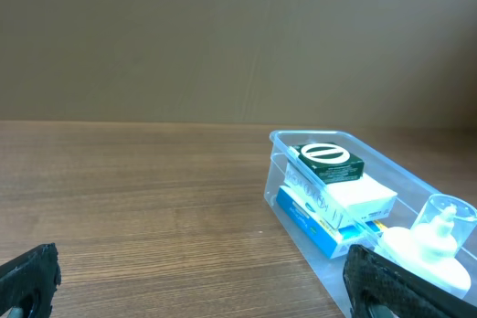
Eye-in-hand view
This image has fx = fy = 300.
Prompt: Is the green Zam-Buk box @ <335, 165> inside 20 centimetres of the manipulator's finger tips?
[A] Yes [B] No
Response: B

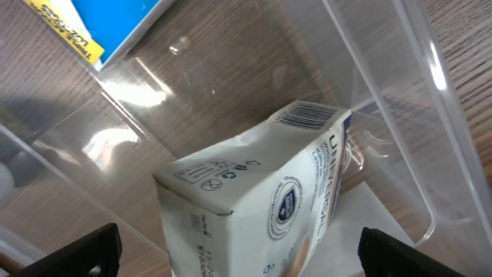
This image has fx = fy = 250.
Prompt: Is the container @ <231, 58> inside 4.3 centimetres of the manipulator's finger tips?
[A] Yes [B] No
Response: B

